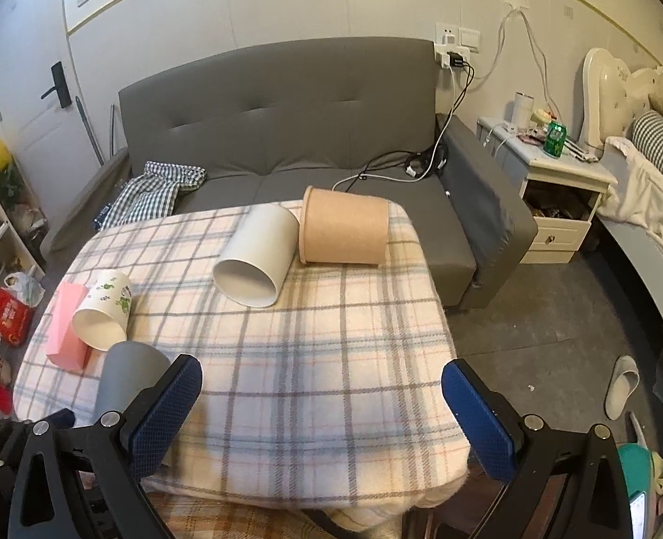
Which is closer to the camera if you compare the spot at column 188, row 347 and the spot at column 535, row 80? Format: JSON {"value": "spot at column 188, row 347"}
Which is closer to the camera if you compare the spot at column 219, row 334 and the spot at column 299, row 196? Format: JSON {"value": "spot at column 219, row 334"}
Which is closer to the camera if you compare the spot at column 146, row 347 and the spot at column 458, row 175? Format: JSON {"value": "spot at column 146, row 347"}
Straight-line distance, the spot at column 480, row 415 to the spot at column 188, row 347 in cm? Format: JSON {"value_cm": 27.5}
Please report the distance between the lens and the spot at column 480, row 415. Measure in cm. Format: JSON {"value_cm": 7.5}
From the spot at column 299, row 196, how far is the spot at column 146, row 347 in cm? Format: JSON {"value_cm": 67.5}
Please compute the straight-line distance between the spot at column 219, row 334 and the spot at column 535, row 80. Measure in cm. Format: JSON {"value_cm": 134.1}
